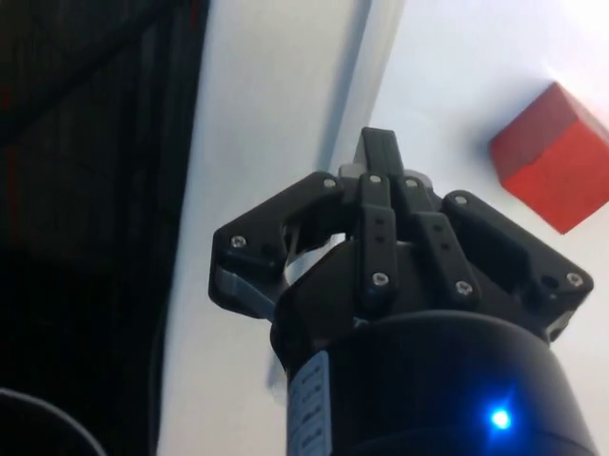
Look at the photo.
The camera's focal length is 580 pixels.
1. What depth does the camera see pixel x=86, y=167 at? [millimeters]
Pixel x=86, y=167 sits about 1395 mm away.
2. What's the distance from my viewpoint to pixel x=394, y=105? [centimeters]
Depth: 34.7 cm.
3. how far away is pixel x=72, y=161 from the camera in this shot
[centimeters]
Maybe 138.8 cm.
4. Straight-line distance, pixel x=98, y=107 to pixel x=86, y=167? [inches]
Straight line: 6.6 in.
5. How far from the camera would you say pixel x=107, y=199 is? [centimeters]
It's 144.3 cm away.
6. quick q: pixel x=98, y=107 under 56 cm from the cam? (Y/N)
N
